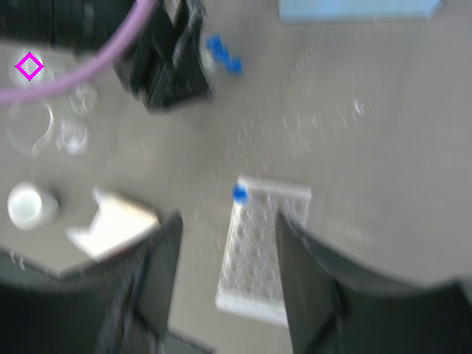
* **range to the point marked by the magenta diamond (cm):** 29.4
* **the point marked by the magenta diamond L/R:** left
